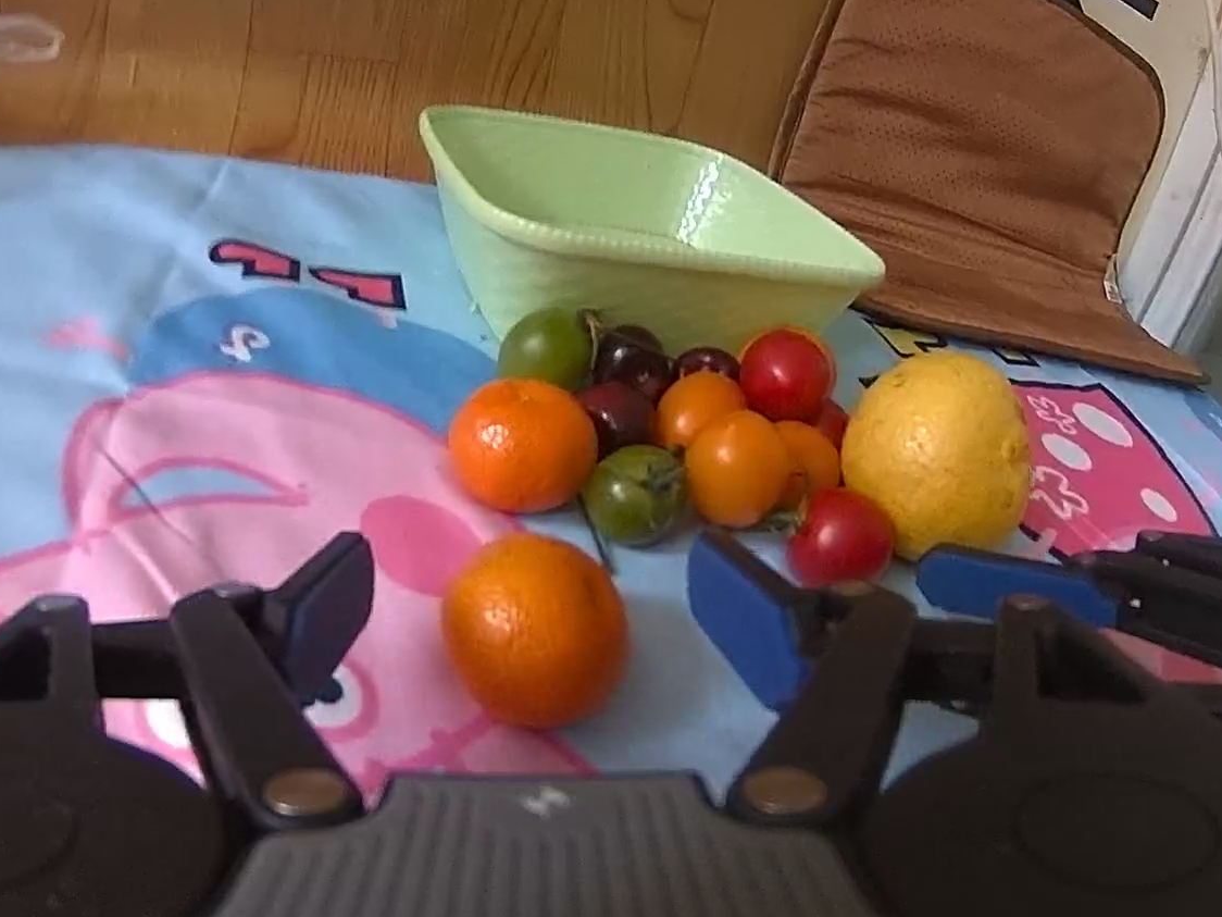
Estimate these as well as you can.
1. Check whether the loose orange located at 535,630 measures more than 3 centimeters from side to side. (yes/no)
yes
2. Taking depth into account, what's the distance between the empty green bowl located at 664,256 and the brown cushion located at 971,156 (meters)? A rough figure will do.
0.39 meters
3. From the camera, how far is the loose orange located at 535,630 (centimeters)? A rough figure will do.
15 centimeters
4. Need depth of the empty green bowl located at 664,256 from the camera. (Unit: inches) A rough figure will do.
10 inches
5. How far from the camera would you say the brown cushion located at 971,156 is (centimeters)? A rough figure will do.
52 centimeters
